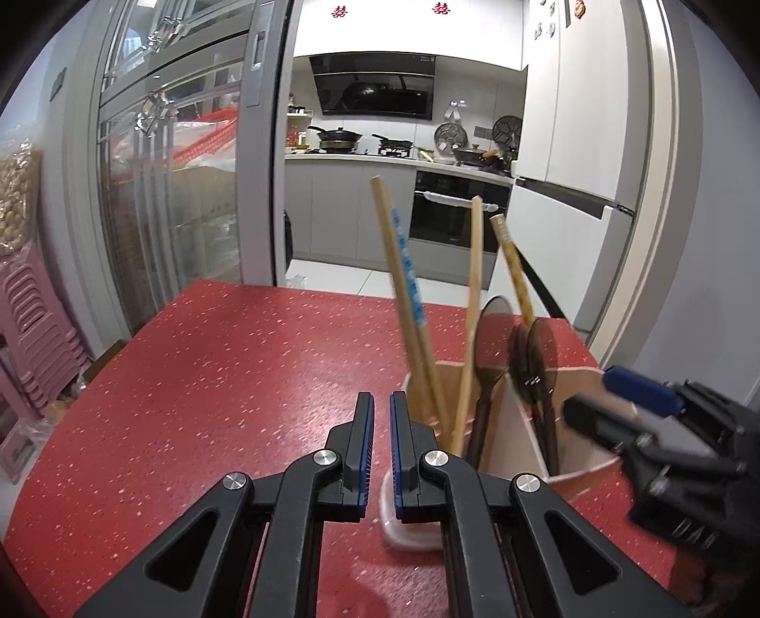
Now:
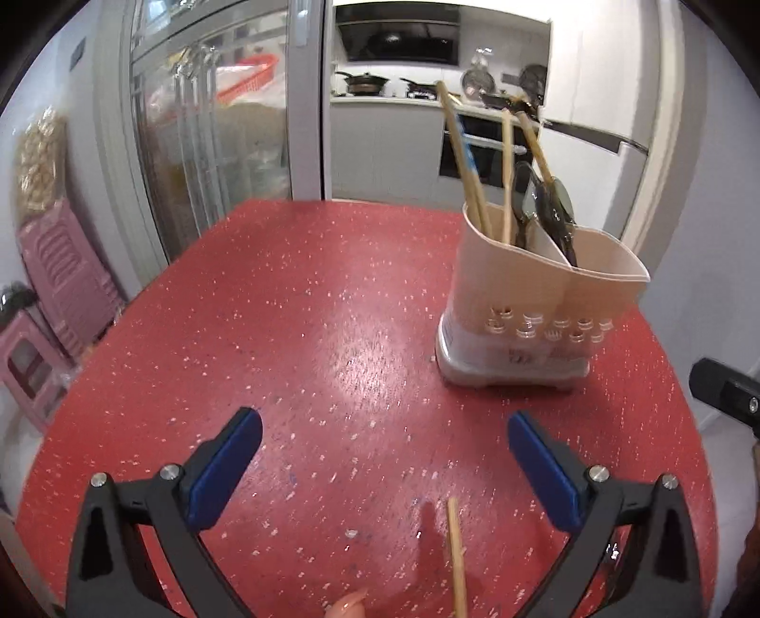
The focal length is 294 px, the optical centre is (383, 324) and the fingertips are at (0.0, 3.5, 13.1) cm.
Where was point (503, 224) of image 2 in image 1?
[460, 389]
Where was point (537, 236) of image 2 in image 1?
[506, 397]
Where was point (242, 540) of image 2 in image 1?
out of view
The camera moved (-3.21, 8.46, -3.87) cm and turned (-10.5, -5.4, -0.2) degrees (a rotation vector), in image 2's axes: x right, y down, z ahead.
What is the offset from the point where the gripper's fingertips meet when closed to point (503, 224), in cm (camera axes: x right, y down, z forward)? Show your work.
Match in image 1: (460, 389)
Lens distortion: too large to triangulate
Estimated depth ≈ 20.2 cm
Right of the camera ≈ 9.2 cm
Down from the camera ≈ -7.7 cm
From the fingertips = (right, down, depth) - fingertips = (9.2, -7.7, 20.2) - (0.0, 3.5, 13.1) = (9.2, -11.2, 7.1) cm
Between the fingers? no
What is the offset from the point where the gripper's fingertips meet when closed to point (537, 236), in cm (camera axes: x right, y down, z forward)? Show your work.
Match in image 1: (506, 397)
Lens distortion: too large to triangulate
Estimated depth ≈ 19.6 cm
Right of the camera ≈ 11.8 cm
Down from the camera ≈ -6.8 cm
From the fingertips = (right, down, depth) - fingertips = (11.8, -6.8, 19.6) - (0.0, 3.5, 13.1) = (11.8, -10.3, 6.5) cm
Between the fingers? no
